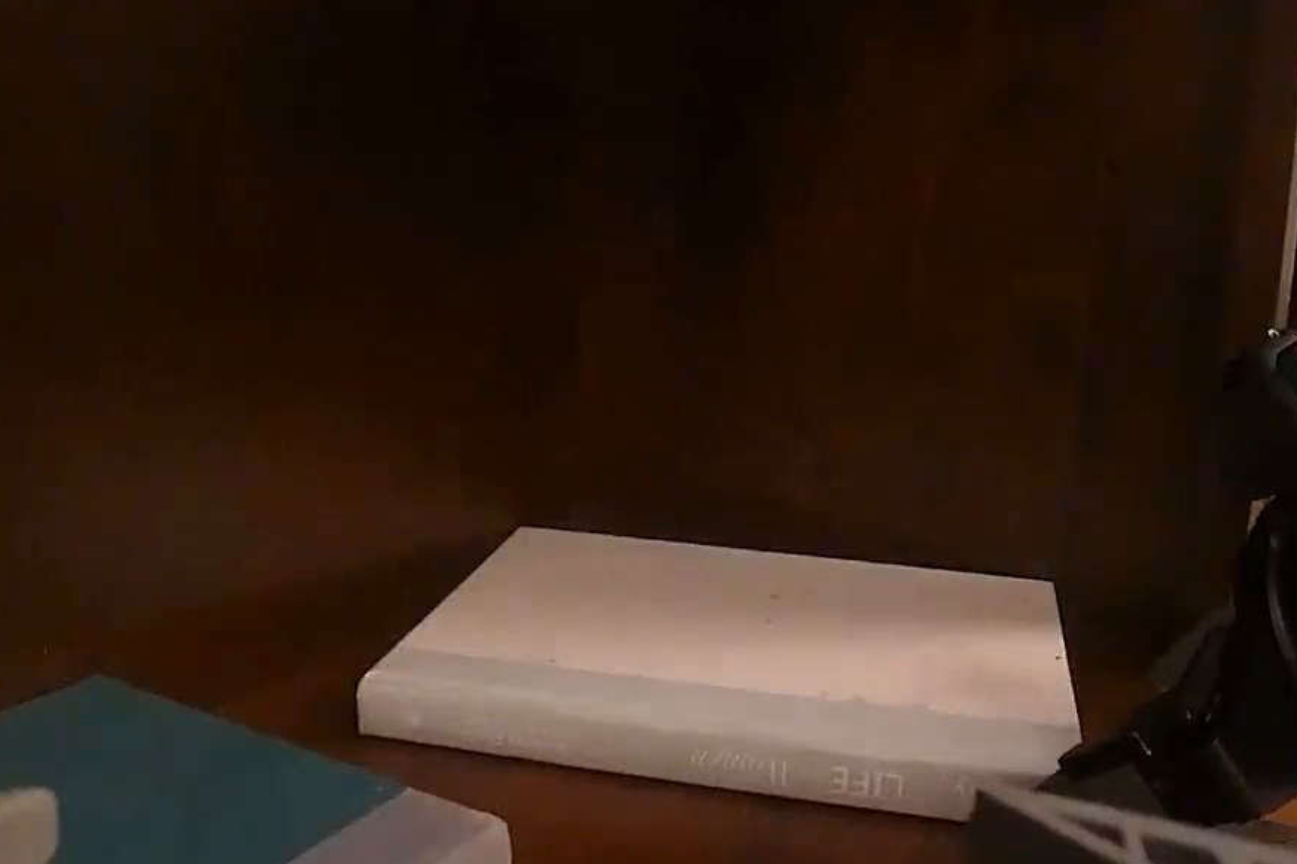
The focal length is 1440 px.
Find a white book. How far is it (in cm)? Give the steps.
Location: (633, 656)
Opposite edges: (405, 637), (1076, 707)
Size in the image = sqrt((1076 - 405)^2 + (707 - 637)^2) = 675 px
True size ≈ 23.8 cm
Depth = focal length * true size / size in the image = 1440 * 23.8 / 675 = 50.8 cm
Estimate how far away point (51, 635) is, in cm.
45.1
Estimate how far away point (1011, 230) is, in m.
0.591
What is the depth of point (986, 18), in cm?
58.0
